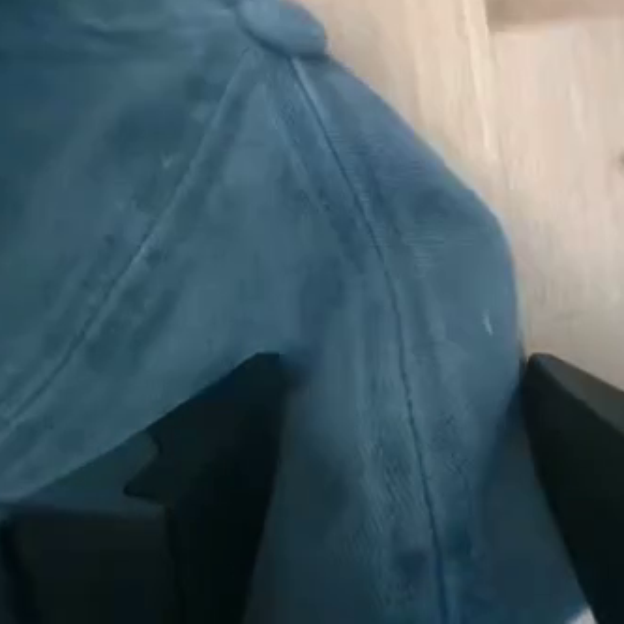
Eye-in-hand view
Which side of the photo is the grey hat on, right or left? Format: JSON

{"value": "left"}

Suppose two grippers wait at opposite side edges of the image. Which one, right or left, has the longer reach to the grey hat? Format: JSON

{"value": "right"}

